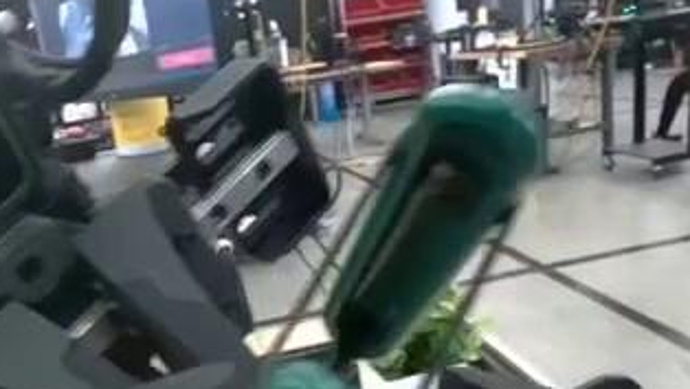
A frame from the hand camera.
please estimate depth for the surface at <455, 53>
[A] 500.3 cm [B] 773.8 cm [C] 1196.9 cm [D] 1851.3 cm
A
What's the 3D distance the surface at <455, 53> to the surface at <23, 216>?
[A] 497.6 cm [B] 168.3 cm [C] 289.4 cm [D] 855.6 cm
A
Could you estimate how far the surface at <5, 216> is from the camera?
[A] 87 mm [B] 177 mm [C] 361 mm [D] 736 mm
B
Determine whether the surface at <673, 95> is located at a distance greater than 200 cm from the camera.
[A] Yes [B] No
A
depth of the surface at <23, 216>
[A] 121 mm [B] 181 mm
B
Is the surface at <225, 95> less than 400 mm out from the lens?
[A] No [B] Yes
B
